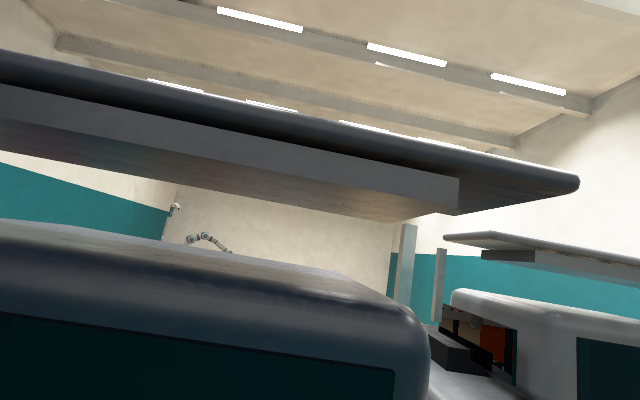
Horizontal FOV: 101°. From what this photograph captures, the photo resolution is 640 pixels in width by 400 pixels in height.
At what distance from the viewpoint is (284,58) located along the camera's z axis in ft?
13.600

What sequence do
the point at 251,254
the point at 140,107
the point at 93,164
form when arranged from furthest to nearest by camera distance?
1. the point at 251,254
2. the point at 93,164
3. the point at 140,107

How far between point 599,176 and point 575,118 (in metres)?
1.048

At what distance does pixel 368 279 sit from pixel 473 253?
4.970 meters

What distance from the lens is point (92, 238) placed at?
718 mm

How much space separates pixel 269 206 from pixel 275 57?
259.82 inches

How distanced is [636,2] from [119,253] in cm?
425.5

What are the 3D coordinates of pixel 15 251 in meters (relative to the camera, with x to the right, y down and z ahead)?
(-0.511, 0.086, 0.447)

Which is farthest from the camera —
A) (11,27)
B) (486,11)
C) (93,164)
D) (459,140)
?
(459,140)

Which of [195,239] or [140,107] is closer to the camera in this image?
[140,107]

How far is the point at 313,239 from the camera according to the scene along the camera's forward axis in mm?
10112

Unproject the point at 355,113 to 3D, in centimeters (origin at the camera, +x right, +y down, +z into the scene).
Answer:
(65.0, -158.3, 487.2)

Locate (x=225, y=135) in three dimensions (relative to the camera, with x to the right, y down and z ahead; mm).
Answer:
(-177, -120, 497)

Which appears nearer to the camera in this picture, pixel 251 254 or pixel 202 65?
pixel 202 65

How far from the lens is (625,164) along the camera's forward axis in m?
3.288

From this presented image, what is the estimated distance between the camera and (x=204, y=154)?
0.487m

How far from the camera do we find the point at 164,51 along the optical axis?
14.720 feet

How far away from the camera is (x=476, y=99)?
4302 mm

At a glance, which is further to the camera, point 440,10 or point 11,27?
point 11,27

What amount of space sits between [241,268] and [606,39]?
14.835 ft

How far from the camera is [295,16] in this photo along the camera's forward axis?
3.361 metres

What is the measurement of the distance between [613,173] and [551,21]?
2.089 meters

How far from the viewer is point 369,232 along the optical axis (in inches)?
409.23
